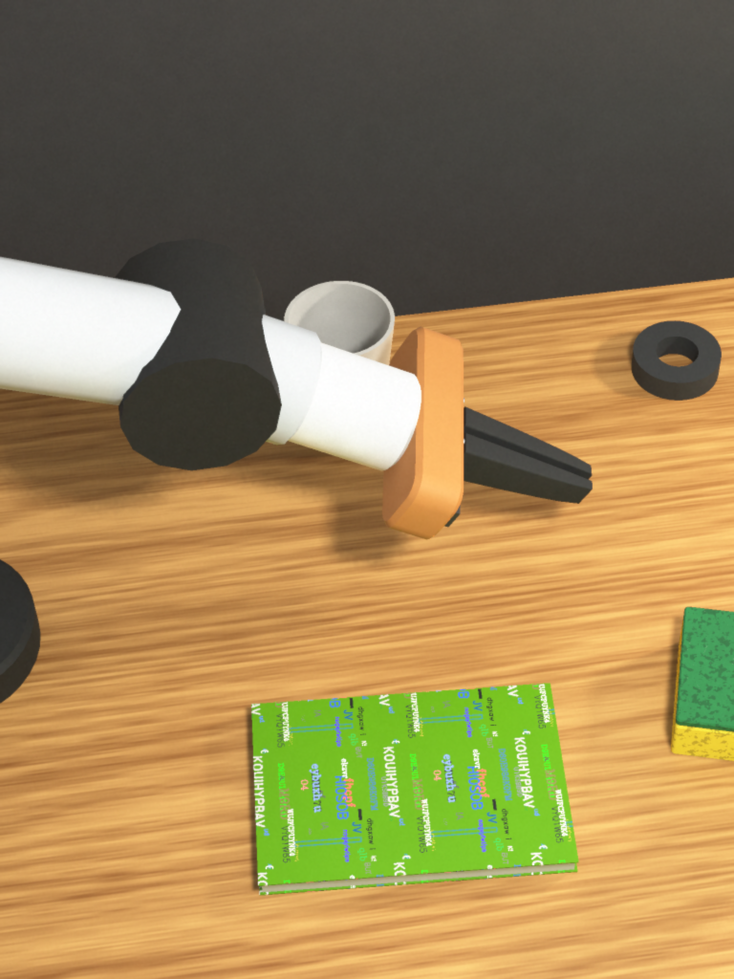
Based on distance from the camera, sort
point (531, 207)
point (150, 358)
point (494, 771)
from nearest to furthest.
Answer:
point (150, 358) → point (494, 771) → point (531, 207)

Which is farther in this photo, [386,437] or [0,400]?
[0,400]

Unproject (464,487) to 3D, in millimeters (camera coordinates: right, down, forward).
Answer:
(71, -2, 1415)

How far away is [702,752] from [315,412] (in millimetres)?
331

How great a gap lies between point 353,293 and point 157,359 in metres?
0.279

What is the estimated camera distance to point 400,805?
1228mm

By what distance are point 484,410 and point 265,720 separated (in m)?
0.323

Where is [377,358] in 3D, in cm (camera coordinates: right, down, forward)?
(0.8, -9.1, 136.2)

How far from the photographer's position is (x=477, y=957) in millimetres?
1172

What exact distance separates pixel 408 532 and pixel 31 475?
0.340m

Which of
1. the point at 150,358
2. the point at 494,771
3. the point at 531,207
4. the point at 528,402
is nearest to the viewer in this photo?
the point at 150,358

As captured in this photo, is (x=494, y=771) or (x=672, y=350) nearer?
(x=494, y=771)

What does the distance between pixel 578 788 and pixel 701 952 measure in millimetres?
133

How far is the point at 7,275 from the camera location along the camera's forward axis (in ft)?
3.616

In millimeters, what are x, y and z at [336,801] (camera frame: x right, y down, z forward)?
(-19, 196, 1231)

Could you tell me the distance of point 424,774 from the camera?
4.074 ft

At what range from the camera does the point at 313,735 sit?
1.263 metres

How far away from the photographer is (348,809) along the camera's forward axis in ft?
4.025

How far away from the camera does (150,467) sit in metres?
1.435

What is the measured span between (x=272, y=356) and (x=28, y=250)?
59.3cm

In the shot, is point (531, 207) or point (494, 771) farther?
point (531, 207)

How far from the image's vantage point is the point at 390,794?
1233 mm

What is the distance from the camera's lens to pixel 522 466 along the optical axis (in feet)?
4.159
